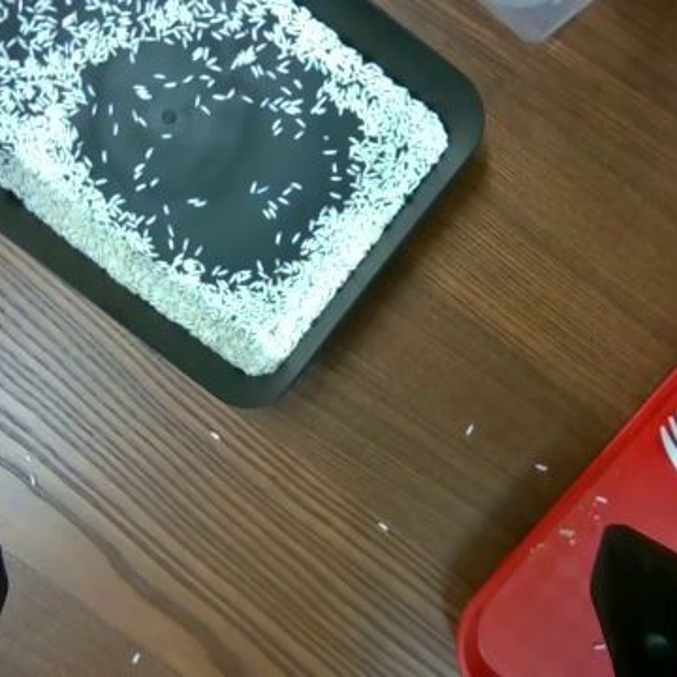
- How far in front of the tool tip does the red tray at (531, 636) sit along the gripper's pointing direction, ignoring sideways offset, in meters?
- 0.163 meters more.
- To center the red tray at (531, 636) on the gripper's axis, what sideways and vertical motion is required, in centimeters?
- Go 12.9 centimeters to the right and 22.9 centimeters down.
